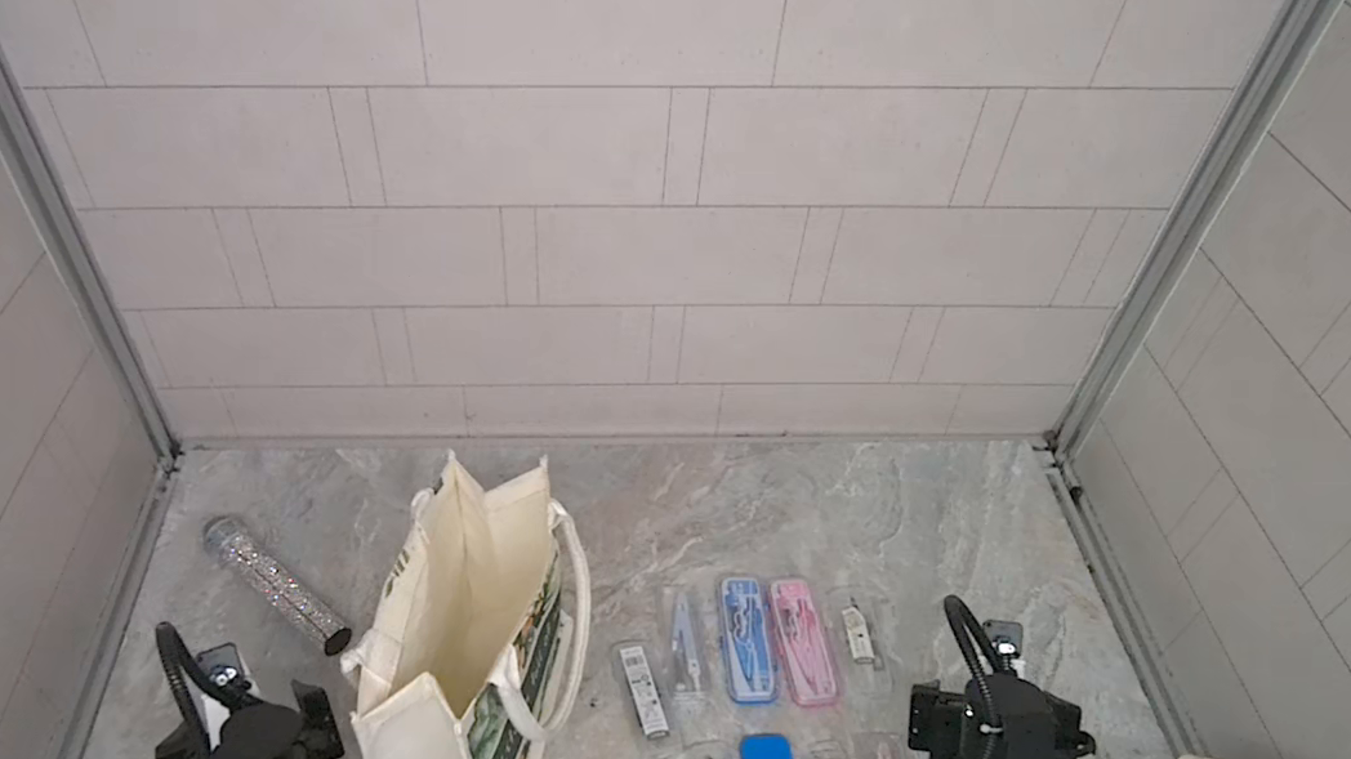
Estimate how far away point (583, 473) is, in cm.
118.4
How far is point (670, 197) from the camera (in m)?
0.990
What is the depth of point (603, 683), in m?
0.989
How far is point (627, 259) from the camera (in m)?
1.044
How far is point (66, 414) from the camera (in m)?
1.009
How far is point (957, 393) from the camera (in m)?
1.199
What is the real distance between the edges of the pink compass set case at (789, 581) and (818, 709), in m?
0.146
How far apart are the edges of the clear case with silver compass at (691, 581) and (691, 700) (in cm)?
13.9
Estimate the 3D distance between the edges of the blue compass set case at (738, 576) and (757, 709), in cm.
15.1
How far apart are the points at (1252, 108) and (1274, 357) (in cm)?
23.4
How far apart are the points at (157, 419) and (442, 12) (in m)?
0.620
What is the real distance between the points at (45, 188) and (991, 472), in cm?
110.6
